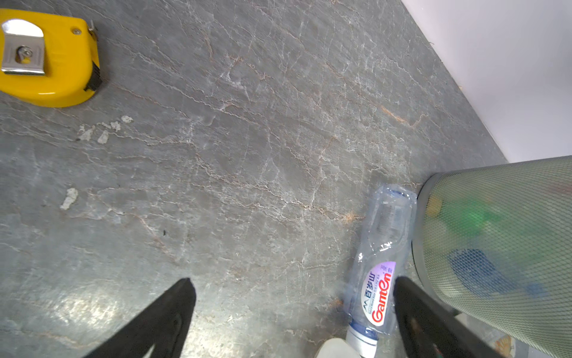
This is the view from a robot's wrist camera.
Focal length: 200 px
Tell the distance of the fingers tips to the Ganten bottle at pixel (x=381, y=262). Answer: approximately 171 mm
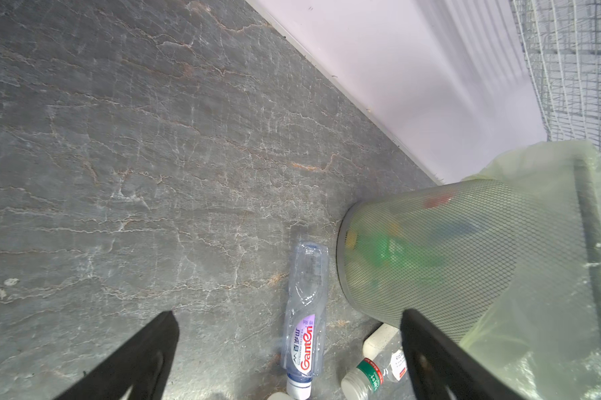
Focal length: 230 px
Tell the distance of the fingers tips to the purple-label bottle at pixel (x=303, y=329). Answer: approximately 222 mm
